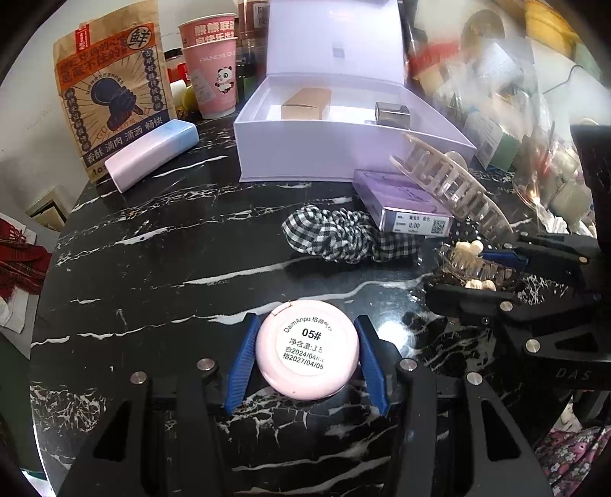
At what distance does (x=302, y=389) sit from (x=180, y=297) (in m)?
0.098

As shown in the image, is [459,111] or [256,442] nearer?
[256,442]

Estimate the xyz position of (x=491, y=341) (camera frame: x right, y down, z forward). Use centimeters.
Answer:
(13.2, 5.8, 11.8)

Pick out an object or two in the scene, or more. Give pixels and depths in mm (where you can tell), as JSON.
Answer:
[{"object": "round pink compact", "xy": [307, 350], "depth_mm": 99}, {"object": "black marble table", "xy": [153, 268], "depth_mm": 148}, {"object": "pink-blue case", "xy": [153, 153], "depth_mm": 204}, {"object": "checked scrunchie", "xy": [344, 237], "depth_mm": 134}, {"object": "snack bag", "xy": [111, 96]}]

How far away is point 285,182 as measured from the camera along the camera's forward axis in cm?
20.3

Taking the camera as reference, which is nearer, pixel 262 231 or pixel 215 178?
pixel 262 231

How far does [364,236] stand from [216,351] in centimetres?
11.0

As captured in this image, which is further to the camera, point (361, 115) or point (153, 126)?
point (361, 115)

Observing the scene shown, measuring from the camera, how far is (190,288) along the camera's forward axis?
14.0 centimetres

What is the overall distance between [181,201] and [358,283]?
0.550ft

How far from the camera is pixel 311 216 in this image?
0.131 metres

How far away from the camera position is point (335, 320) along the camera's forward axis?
10.8cm

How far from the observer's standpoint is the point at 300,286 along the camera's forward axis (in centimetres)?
14.4

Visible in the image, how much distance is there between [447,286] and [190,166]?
0.262 meters

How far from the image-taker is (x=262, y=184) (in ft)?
0.659

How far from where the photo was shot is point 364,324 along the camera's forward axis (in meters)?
0.109

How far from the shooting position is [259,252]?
0.517 feet

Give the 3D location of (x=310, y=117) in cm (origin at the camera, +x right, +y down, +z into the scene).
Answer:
(0.7, -16.0, 23.1)
